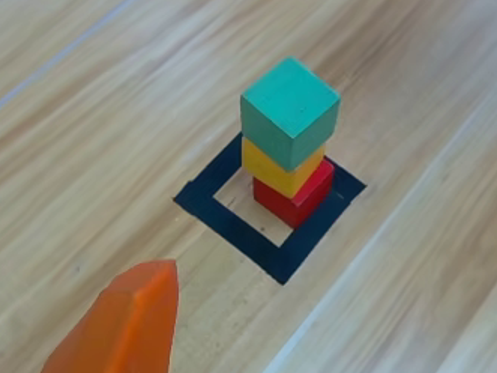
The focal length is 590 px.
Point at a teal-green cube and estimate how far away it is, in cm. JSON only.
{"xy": [287, 110], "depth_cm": 33.0}
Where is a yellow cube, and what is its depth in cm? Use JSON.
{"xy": [287, 182], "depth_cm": 37.7}
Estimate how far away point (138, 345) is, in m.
0.104
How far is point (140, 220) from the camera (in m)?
0.421
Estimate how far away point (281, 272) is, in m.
0.416
